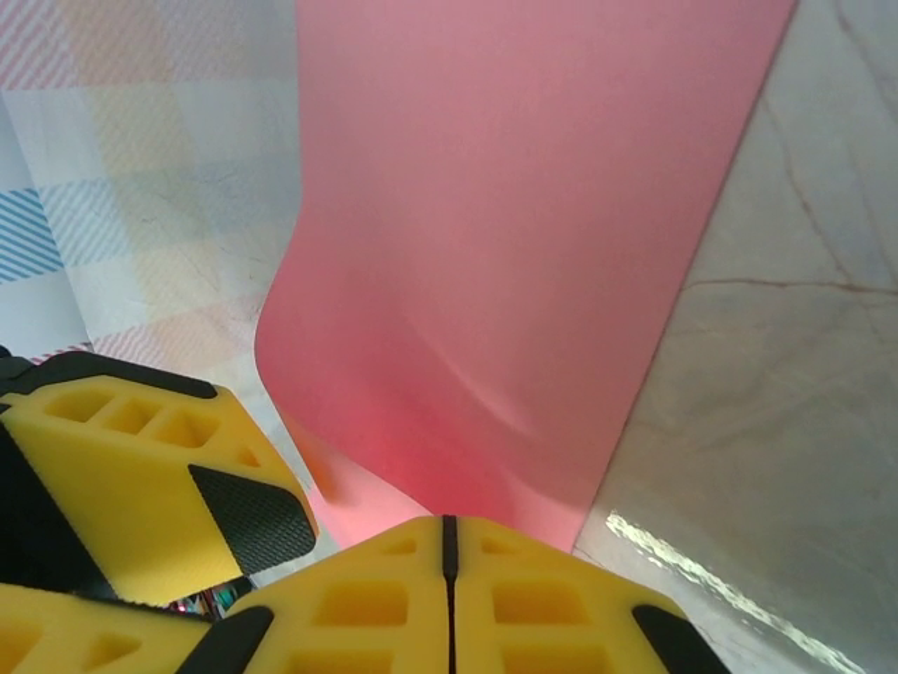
lateral and vertical fingertip move to the paper at x=519, y=239:
right by 1.1cm and up by 4.7cm
the paper at x=519, y=239 approach depth from the fingertips:
2.0cm
